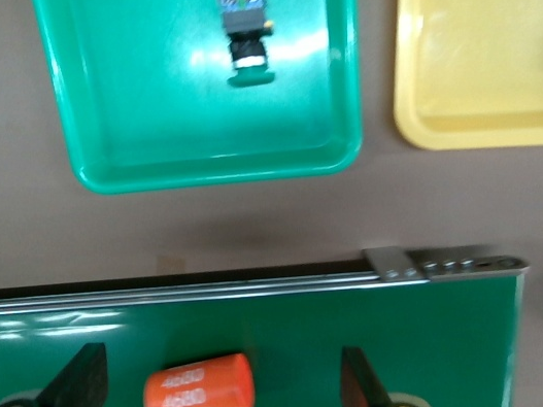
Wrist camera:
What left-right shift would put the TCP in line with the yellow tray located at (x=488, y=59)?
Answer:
right 20.6 cm
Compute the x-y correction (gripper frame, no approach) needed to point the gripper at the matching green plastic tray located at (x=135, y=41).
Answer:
left 8.9 cm and up 18.3 cm
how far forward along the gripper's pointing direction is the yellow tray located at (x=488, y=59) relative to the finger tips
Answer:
around 18.0 cm
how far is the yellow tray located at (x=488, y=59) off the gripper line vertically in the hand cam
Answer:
up 16.5 cm
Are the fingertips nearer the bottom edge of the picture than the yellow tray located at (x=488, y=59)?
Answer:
yes
